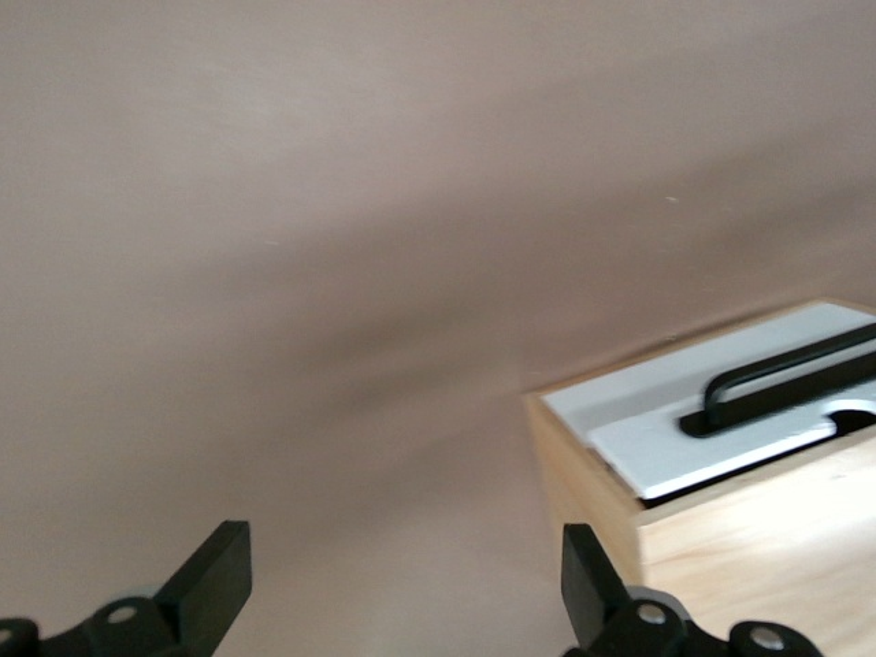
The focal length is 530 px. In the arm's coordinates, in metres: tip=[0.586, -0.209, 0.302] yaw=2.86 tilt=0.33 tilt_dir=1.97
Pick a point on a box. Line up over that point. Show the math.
Box: at (758, 533)
Going straight down, the gripper lands at: (352, 290)
Offset right in the picture: about 0.246 m
Offset up in the picture: about -0.132 m
Picture right, in the arm's axes = (cos(yaw), sin(yaw)) = (cos(2.86), sin(2.86)) = (-0.961, 0.278)
Picture up, in the arm's axes = (-sin(yaw), cos(yaw)) = (-0.278, -0.961)
Move = offset right * picture right + offset up * picture up = 0.246 * (-0.961, 0.278) + (-0.132) * (-0.278, -0.961) = (-0.200, 0.195) m
New position = tip + move = (0.586, -0.209) + (-0.200, 0.195) = (0.386, -0.014) m
Distance to move = sqrt((-0.200)^2 + 0.195^2) = 0.279 m
Lined up before the move (within 0.02 m)? 0.279 >= 0.02, so no
